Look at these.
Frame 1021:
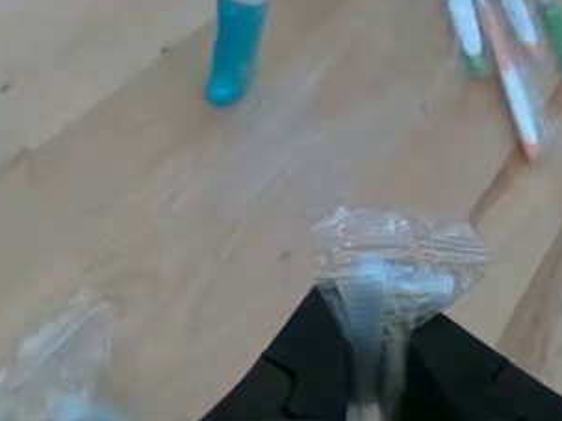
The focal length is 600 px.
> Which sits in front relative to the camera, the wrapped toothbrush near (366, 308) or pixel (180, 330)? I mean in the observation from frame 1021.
The wrapped toothbrush near (366, 308)
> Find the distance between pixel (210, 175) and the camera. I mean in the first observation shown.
31.0 cm
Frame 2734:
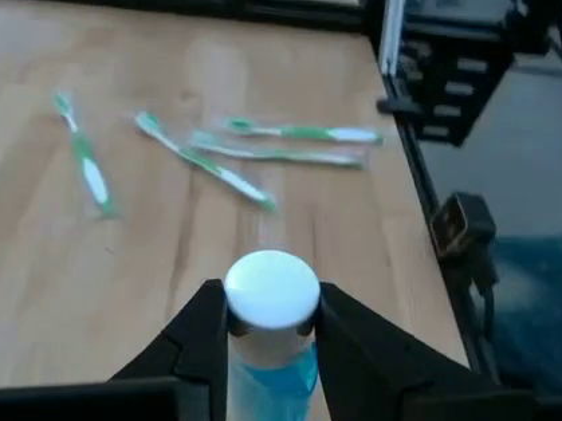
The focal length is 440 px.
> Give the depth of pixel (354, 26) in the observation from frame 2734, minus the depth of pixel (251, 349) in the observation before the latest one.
42.2 cm
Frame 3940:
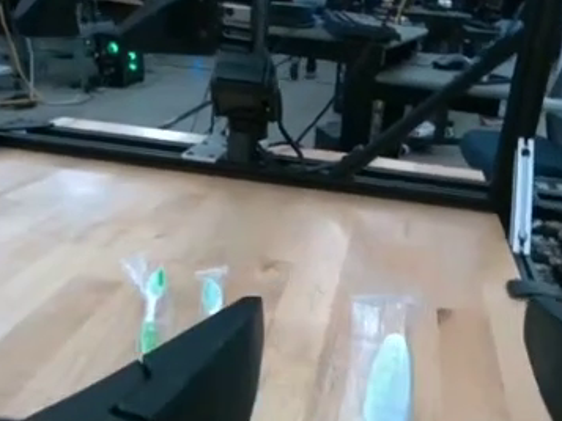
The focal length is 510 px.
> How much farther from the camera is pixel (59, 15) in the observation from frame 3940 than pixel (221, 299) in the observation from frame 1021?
6.4 cm
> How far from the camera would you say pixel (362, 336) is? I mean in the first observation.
9.0 cm
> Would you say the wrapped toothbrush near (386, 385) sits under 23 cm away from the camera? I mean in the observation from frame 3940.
No
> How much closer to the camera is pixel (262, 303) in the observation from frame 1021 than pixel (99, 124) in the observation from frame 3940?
64.6 cm
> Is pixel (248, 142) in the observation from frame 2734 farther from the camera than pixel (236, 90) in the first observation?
Yes
